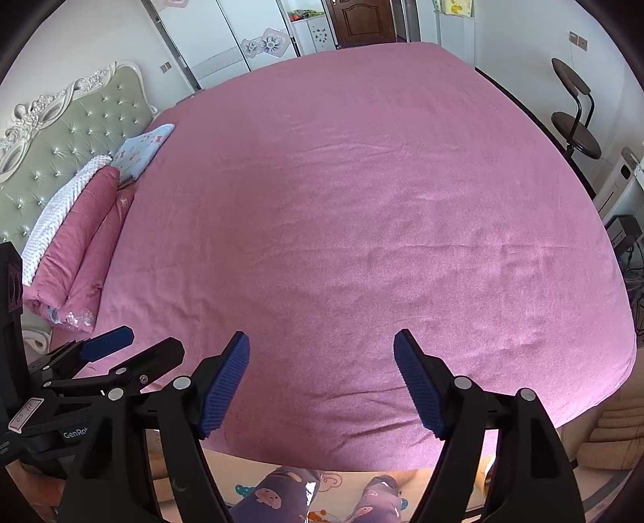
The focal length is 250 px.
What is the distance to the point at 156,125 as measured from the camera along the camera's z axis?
1.250m

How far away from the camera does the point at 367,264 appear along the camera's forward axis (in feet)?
1.396

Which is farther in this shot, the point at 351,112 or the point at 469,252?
the point at 351,112

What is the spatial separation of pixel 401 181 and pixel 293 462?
1.877 ft

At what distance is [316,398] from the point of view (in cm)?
34.5

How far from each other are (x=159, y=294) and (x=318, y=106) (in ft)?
2.544

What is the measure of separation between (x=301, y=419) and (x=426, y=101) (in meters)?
0.914

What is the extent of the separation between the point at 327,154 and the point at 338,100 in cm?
32.8

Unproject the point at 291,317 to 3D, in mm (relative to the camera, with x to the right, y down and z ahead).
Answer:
(-49, 82, 420)

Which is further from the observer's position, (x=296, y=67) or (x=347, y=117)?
(x=296, y=67)

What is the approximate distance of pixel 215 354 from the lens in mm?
430

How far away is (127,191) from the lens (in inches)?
31.87

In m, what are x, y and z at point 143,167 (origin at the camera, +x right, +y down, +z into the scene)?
(-0.878, -0.505, 0.922)

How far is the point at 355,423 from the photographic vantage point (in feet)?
1.020

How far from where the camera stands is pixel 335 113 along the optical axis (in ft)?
2.229

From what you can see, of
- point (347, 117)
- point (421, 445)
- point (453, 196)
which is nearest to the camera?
point (421, 445)

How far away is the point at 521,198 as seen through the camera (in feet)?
1.283

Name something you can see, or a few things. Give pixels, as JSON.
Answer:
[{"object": "floor mat", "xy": [240, 479]}]
